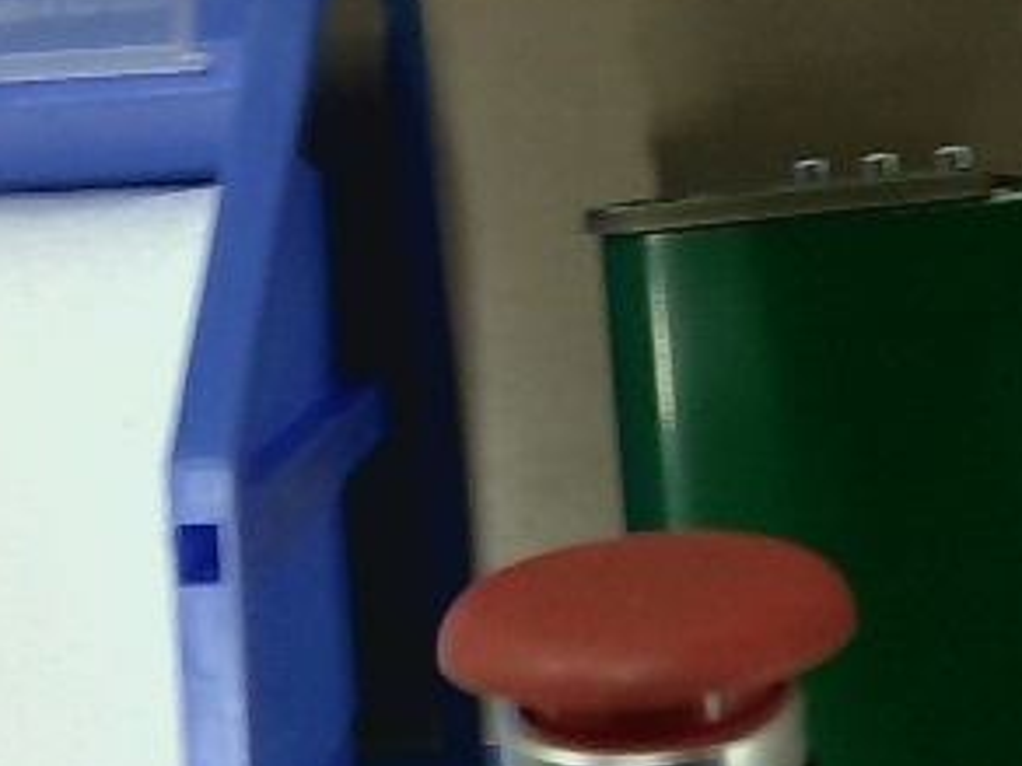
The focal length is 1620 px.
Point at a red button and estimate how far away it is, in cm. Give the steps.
Position in the image: (649, 641)
Endpoints: (442, 638), (848, 638)
Size in the image = 848 - 442 = 406 px
Real size: about 3.9 cm
Distance = focal length * real size / size in the image = 1620 * 3.9 / 406 = 15.6 cm
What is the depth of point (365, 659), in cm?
41.6
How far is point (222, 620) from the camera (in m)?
0.272
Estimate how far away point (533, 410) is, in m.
0.406
